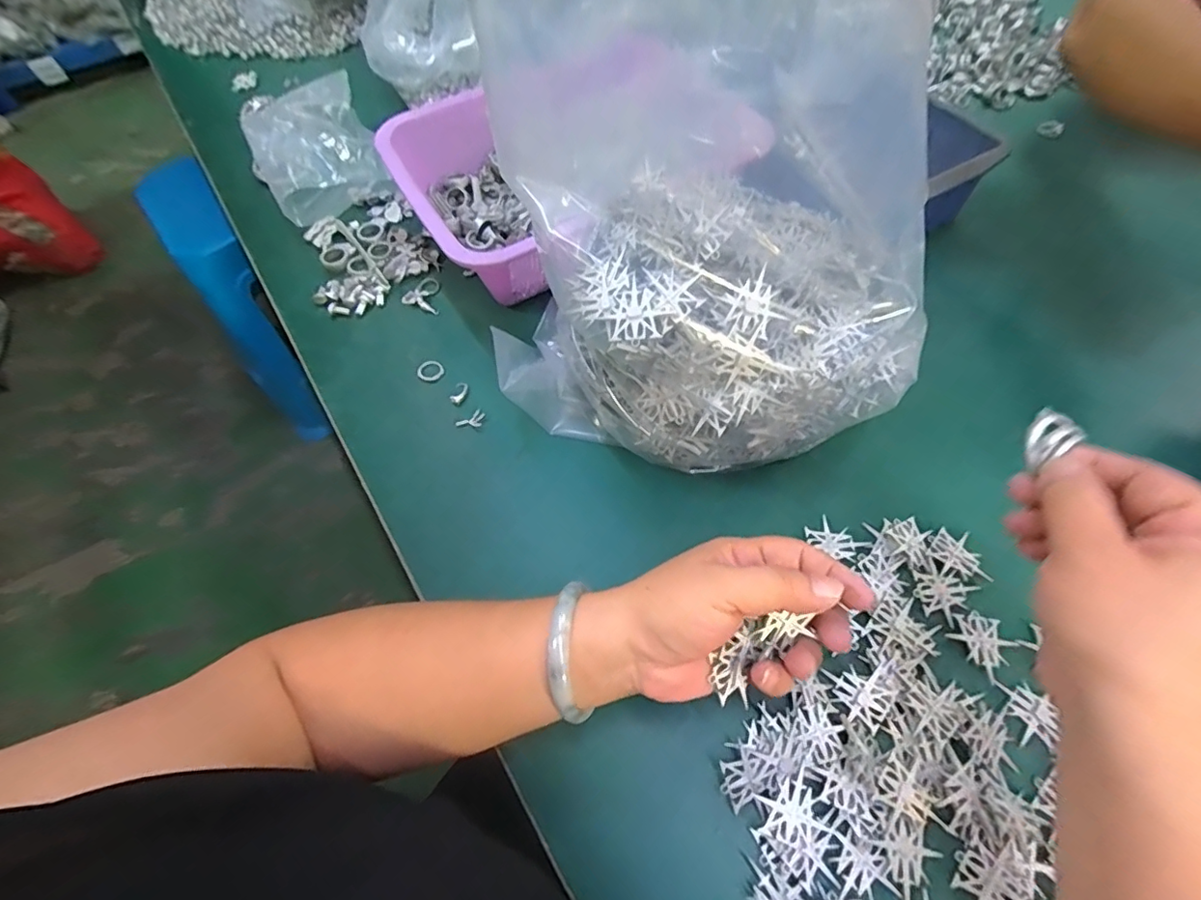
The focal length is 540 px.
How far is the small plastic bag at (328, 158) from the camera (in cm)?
54.6
